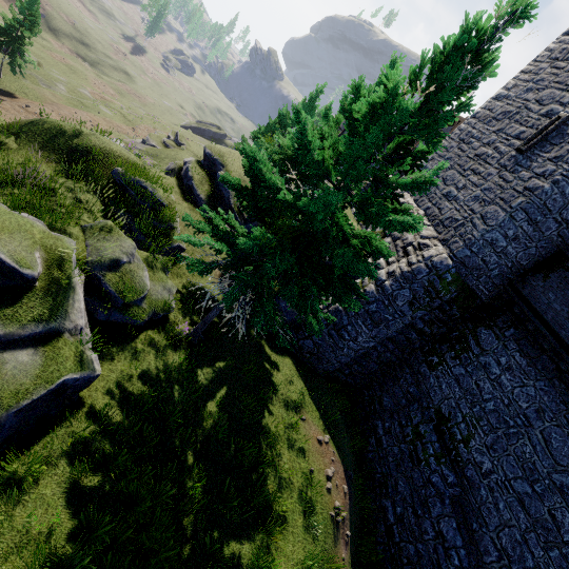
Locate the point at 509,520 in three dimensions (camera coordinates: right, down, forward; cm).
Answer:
(785, 827, 1177)

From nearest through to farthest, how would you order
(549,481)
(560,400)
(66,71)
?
(549,481) < (560,400) < (66,71)

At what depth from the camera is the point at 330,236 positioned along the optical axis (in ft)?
28.9

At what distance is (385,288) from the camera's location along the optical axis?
1545 centimetres

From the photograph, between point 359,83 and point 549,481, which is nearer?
point 359,83

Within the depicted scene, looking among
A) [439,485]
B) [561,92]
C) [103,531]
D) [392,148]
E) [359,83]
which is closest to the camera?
[103,531]

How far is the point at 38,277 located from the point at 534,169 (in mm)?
18184

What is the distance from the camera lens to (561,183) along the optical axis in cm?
1333

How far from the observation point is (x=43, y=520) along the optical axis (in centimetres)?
643

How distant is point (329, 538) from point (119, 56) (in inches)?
4025

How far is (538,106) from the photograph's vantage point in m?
16.6

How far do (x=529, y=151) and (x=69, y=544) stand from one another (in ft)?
67.8

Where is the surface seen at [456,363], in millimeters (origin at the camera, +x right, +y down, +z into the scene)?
(8104, 3740, 16112)

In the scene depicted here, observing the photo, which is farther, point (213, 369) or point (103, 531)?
point (213, 369)

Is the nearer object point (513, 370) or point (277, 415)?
point (277, 415)

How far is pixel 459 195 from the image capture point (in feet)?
56.6

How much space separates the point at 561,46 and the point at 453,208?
9.79 m

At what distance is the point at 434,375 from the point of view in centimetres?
1661

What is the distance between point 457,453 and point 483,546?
3135 mm

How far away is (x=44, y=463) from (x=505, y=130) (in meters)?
22.4

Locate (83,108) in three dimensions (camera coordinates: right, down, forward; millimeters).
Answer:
(-26829, -23418, 44943)

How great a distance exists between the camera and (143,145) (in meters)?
41.5

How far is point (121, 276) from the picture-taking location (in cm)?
1105
